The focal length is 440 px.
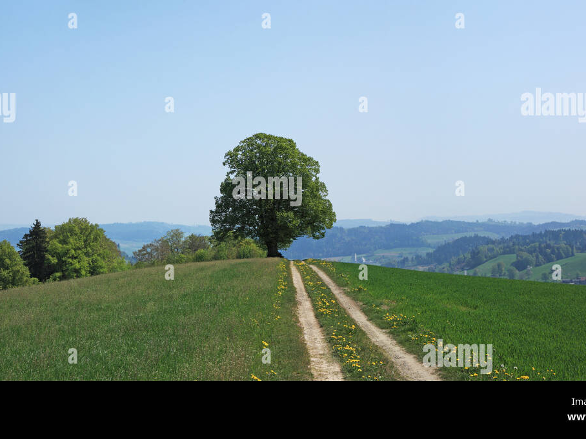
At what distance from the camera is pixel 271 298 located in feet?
91.2

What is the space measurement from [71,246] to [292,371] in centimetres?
7203

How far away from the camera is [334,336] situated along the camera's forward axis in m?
18.8

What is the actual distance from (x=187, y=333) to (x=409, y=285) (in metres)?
22.4

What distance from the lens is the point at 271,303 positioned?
25782 millimetres

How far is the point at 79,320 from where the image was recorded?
22.0m

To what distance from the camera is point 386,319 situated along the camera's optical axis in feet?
75.1

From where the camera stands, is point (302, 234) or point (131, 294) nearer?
point (131, 294)

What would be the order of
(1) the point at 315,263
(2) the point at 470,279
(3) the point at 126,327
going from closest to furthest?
(3) the point at 126,327
(2) the point at 470,279
(1) the point at 315,263

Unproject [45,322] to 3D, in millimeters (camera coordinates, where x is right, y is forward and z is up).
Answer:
(-12369, 21526, -5158)

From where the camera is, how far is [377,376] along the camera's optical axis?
13.7m

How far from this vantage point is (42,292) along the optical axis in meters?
32.4

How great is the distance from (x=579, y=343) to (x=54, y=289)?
34.3 metres

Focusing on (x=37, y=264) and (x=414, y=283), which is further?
(x=37, y=264)

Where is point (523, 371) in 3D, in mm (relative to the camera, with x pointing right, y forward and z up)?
(6925, 13871, -4601)

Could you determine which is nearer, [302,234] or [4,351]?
[4,351]

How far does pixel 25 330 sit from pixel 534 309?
2722 centimetres

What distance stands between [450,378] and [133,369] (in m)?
9.55

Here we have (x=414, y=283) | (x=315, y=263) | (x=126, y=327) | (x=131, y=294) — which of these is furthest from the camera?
(x=315, y=263)

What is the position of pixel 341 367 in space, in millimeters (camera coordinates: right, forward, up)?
(1570, 14619, -4839)

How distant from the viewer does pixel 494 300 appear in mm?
30659

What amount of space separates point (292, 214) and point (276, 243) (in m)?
5.97
